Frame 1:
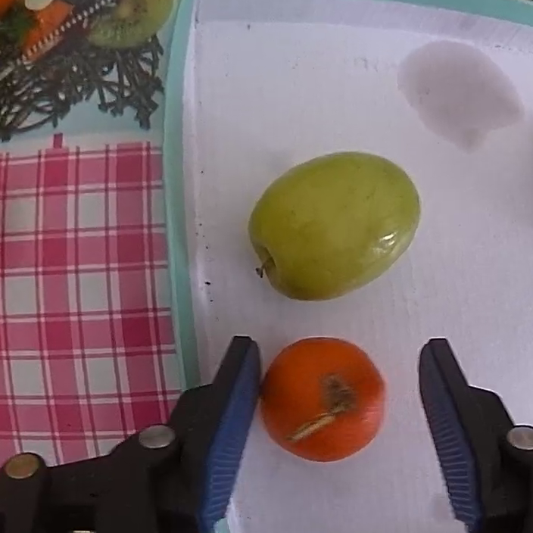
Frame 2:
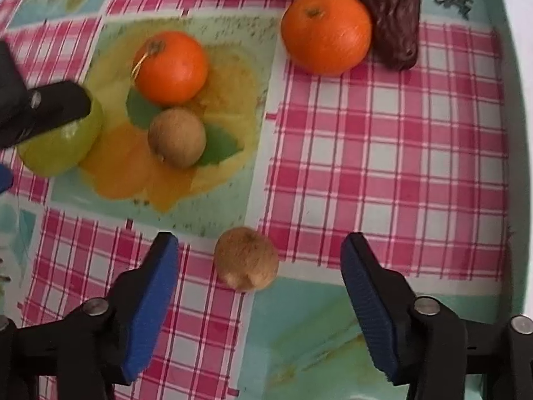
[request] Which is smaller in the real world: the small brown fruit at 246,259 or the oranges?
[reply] the small brown fruit
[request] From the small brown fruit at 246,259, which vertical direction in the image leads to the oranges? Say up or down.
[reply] up
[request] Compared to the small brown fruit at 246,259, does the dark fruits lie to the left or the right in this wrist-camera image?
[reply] right
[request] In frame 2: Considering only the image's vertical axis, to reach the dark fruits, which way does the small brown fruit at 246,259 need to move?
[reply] up
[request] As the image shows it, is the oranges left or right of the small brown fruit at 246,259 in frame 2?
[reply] right
